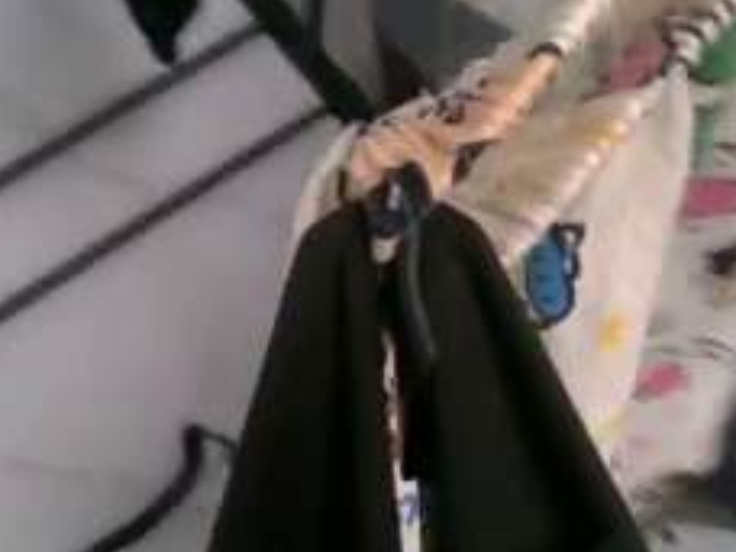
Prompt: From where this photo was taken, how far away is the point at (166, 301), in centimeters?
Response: 115.7 cm

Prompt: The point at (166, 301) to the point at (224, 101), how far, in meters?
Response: 0.266 m

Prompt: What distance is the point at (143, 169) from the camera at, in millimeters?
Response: 1217 mm

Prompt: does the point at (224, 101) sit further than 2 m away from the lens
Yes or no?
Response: no

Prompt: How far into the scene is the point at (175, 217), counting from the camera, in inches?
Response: 47.2 in

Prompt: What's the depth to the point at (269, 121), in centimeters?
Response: 126.0 cm

